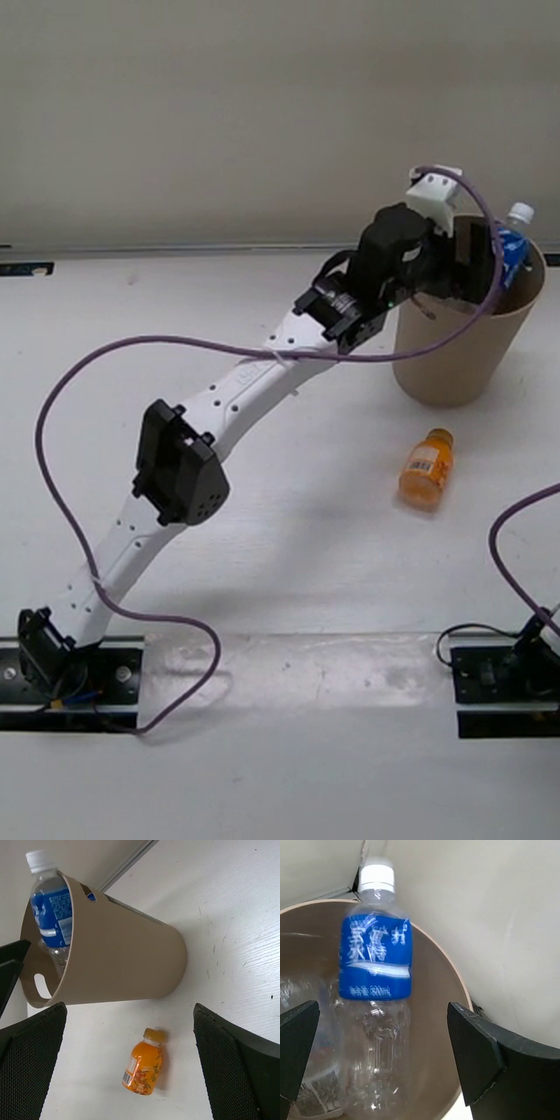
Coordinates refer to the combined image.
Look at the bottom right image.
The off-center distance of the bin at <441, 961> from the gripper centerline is 5.7 cm right.
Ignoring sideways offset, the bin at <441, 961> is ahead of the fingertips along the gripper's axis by 8.3 cm.
